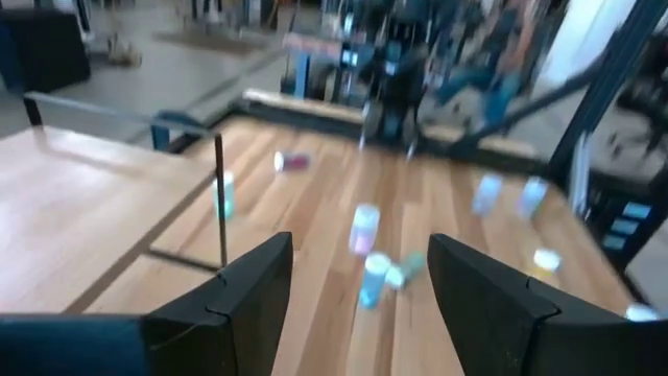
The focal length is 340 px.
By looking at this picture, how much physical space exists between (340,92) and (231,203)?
2299mm

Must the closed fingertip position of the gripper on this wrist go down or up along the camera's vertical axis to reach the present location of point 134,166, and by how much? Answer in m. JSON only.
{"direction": "up", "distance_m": 0.041}

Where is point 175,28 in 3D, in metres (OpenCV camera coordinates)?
(-2.295, -2.321, 4.802)

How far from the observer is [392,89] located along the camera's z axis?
688 mm

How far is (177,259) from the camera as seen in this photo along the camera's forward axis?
41.5cm

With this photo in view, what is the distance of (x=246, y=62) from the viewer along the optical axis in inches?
164.59

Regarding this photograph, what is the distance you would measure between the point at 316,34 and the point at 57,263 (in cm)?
177.4

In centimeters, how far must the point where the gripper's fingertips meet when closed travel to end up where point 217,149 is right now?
23.7

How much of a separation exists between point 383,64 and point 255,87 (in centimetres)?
305.5

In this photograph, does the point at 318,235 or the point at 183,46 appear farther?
the point at 183,46

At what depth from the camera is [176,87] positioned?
10.500 feet

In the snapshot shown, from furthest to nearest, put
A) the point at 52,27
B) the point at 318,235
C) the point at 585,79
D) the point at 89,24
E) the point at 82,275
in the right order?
the point at 89,24
the point at 52,27
the point at 585,79
the point at 318,235
the point at 82,275

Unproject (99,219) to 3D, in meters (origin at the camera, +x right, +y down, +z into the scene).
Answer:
(-0.171, 0.021, 0.243)

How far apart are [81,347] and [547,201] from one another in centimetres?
74.8

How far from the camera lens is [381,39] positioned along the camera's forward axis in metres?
0.644

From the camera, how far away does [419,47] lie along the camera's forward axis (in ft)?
1.915

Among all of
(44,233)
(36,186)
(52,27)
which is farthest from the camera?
(52,27)

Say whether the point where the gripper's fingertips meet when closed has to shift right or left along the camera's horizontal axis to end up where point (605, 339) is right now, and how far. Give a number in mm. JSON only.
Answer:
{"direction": "right", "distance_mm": 28}

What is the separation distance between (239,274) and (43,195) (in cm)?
27.2

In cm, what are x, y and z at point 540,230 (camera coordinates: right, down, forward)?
(34.1, 6.6, 56.2)

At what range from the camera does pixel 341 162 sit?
66.8cm

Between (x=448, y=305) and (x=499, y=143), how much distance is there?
82.6 cm

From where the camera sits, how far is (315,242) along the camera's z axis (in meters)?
0.470

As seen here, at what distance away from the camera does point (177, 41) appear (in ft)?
14.736

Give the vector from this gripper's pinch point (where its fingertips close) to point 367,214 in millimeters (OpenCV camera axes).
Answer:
(31, 11, 325)

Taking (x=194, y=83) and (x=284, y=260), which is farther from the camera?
(x=194, y=83)

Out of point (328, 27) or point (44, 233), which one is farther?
point (328, 27)
